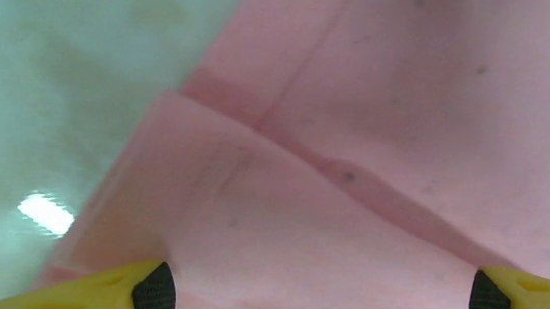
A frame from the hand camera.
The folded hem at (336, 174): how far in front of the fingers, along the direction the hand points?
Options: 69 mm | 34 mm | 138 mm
34 mm
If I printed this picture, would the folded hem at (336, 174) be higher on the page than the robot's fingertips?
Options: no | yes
yes
